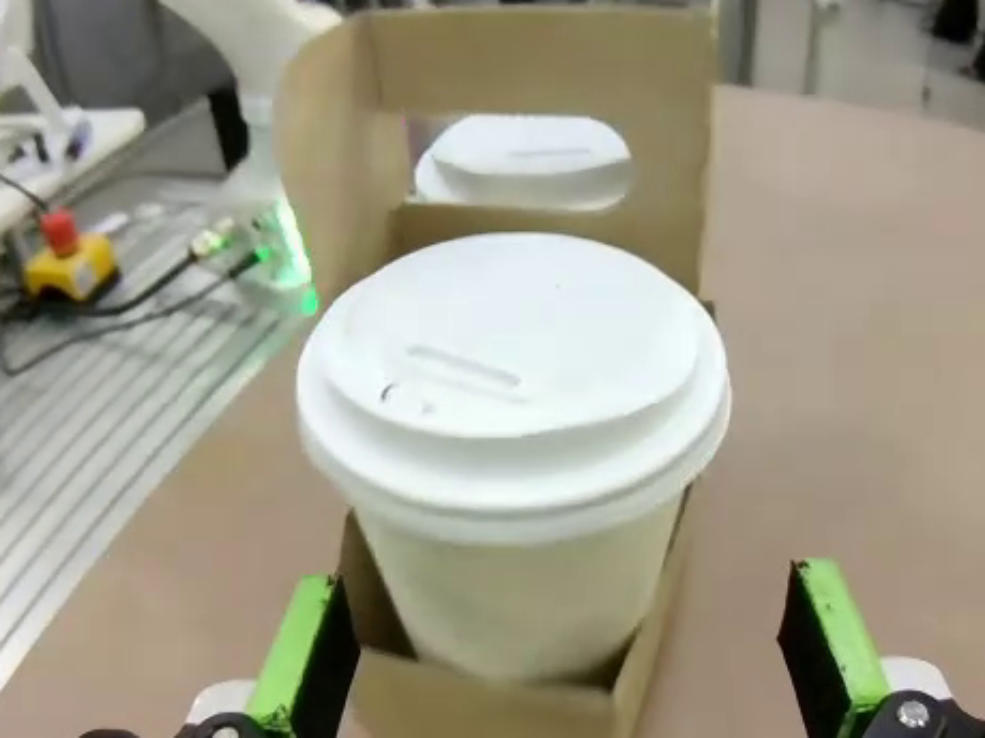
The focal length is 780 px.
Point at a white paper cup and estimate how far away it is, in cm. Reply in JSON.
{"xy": [513, 395], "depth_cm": 13.4}
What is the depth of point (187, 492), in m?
0.358
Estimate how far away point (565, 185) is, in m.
0.201
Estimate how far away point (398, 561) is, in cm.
16.2
